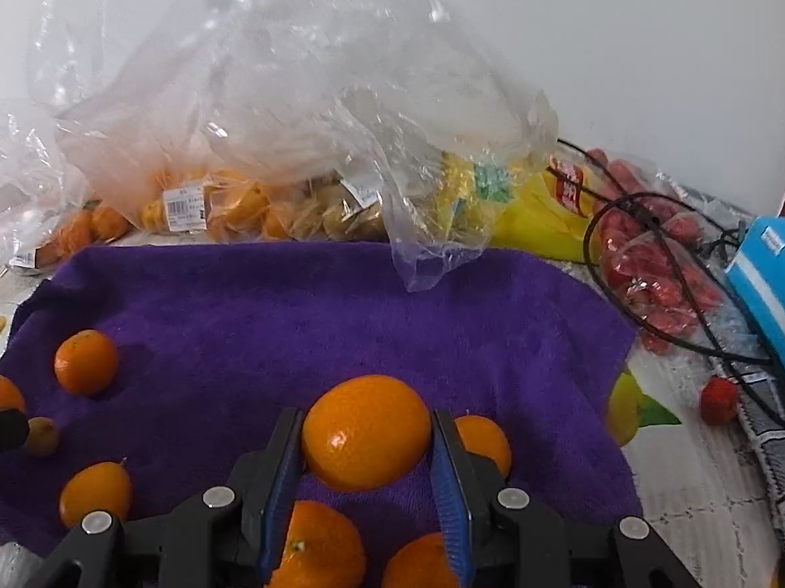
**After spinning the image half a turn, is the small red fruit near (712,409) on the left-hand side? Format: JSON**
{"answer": "yes"}

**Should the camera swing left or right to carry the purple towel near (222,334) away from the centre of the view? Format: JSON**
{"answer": "right"}

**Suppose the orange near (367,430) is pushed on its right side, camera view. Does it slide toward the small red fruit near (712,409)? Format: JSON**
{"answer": "no"}

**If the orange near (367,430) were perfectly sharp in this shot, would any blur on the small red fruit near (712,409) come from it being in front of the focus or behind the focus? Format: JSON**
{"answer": "behind the focus"}

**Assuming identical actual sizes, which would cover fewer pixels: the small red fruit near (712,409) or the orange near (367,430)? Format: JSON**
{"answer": "the small red fruit"}

